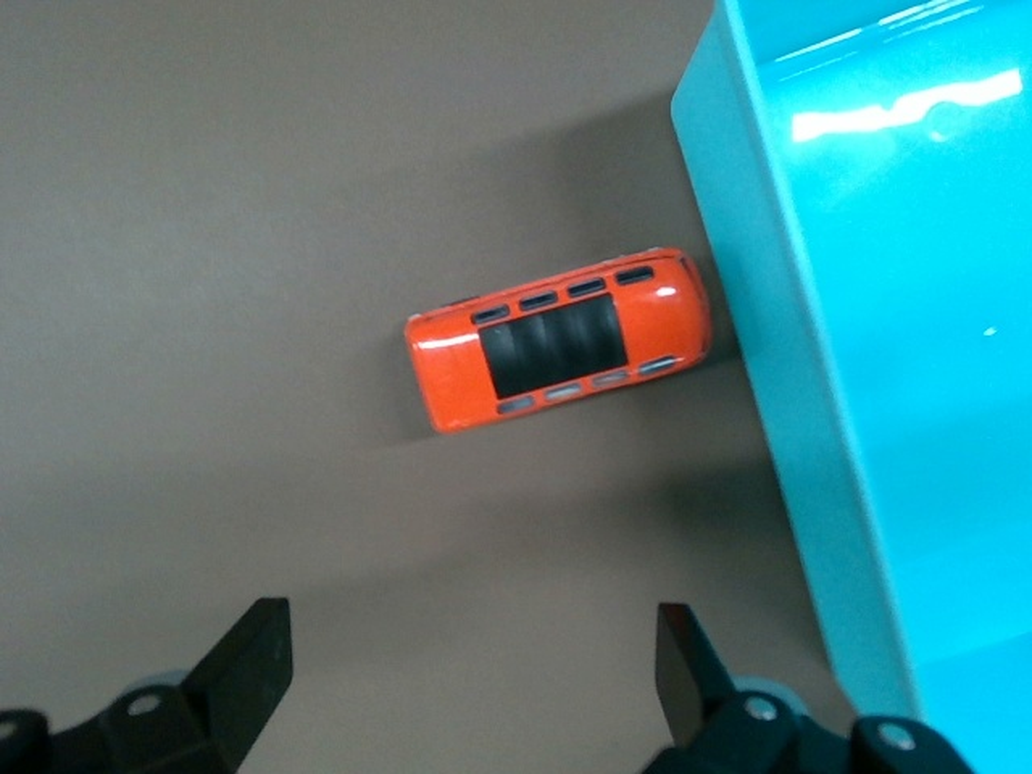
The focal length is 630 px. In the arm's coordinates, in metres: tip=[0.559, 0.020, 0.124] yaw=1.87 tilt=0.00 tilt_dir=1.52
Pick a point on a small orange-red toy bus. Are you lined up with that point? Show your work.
Small orange-red toy bus: at (615, 323)
Spot straight below the gripper: (493, 485)
Offset right in the picture ≈ 0.048 m
Offset up in the picture ≈ 0.075 m
Picture right, in the arm's axes = (cos(yaw), sin(yaw)) = (cos(1.87), sin(1.87)) = (-0.295, 0.956)
Picture up, in the arm's axes = (-sin(yaw), cos(yaw)) = (-0.956, -0.295)
Move = offset right * picture right + offset up * picture up = 0.048 * (-0.295, 0.956) + 0.075 * (-0.956, -0.295) = (-0.086, 0.024) m
Target = tip + move = (0.559, 0.020) + (-0.086, 0.024) = (0.473, 0.044) m
Length of the move = sqrt((-0.086)^2 + 0.024^2) = 0.089 m
Lined up (within 0.02 m)? 0.089 >= 0.02, so no
